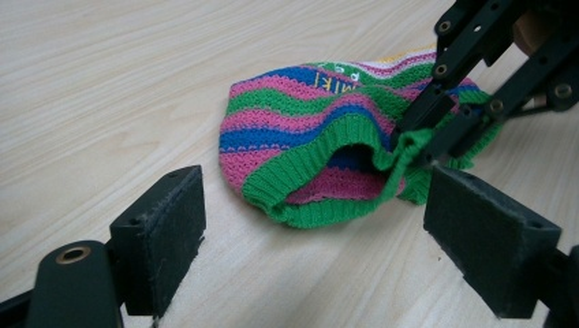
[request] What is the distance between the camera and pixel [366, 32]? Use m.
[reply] 0.307 m.
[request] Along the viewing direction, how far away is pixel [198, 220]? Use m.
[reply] 0.087 m.
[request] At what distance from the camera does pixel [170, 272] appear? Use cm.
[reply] 7.3 cm.
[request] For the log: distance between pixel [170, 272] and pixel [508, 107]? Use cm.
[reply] 15.0 cm.
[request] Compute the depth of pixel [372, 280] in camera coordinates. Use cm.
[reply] 15.0 cm.
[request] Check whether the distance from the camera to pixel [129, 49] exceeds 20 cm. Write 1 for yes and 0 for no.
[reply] 1
